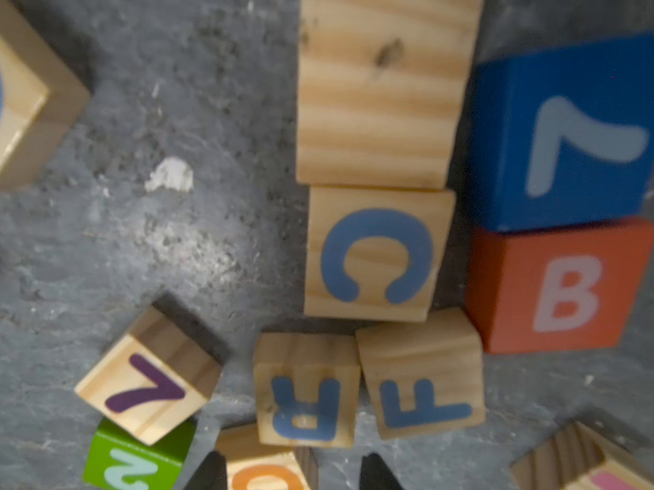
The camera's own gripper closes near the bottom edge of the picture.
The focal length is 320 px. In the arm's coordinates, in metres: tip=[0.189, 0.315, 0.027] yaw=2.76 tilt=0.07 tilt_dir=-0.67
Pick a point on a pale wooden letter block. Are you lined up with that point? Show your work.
Pale wooden letter block: at (306, 366)
Going straight down, the gripper lands at: (300, 451)
Offset right in the picture ≈ 0.001 m
Offset up in the picture ≈ 0.032 m
Picture right, in the arm's axes = (cos(yaw), sin(yaw)) = (cos(2.76), sin(2.76)) = (-0.928, 0.372)
Picture up, in the arm's axes = (-sin(yaw), cos(yaw)) = (-0.372, -0.928)
Move = offset right · picture right + offset up · picture up = 0.001 · (-0.928, 0.372) + 0.032 · (-0.372, -0.928) = (-0.013, -0.029) m
New position = tip + move = (0.189, 0.315) + (-0.013, -0.029) = (0.176, 0.286) m
Distance to move = √((-0.013)² + (-0.029)²) = 0.032 m
Lined up (within 0.02 m)? 0.032 ≥ 0.02, so no
